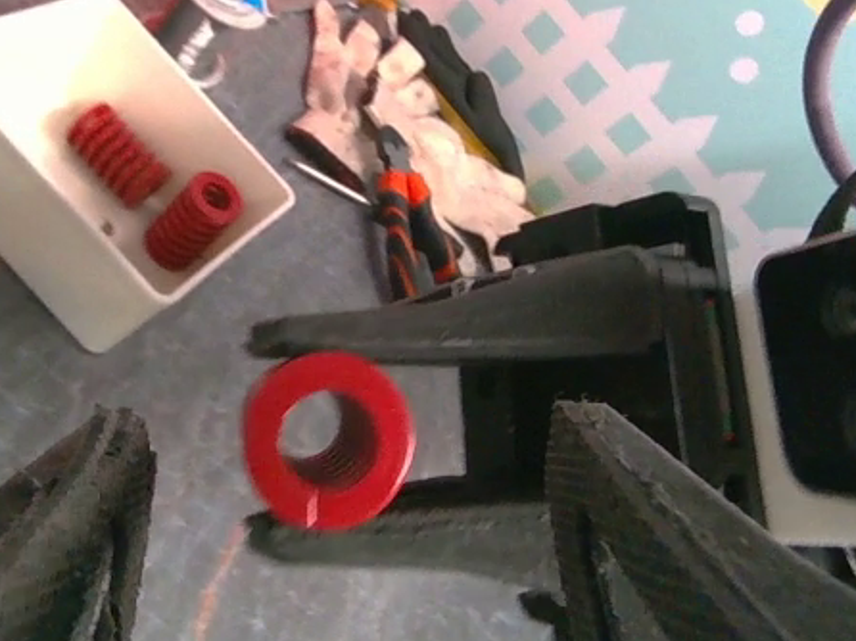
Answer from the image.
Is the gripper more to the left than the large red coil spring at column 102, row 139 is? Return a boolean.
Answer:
False
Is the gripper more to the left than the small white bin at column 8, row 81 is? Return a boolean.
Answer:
False
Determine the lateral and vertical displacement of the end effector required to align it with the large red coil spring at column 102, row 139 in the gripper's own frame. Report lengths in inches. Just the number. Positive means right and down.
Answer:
(-5.2, 2.3)
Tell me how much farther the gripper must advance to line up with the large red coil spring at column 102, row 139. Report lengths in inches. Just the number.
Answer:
11.3
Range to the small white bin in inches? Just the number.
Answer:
14.6
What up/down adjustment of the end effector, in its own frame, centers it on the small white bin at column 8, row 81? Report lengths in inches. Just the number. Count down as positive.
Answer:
1.1
